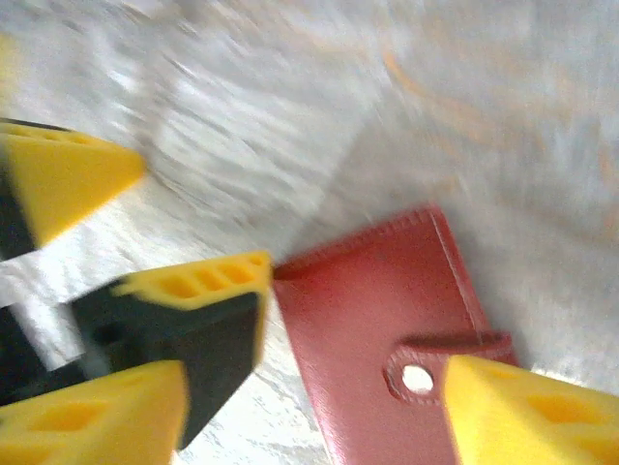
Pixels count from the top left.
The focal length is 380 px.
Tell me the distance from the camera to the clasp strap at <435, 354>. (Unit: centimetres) 12.4 cm
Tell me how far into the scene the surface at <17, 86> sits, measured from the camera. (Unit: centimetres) 25.3 cm
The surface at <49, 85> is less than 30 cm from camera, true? Yes
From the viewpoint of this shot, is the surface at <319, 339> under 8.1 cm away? No
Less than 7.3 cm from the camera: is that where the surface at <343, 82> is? No
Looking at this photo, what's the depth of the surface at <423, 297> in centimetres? 12.6 cm
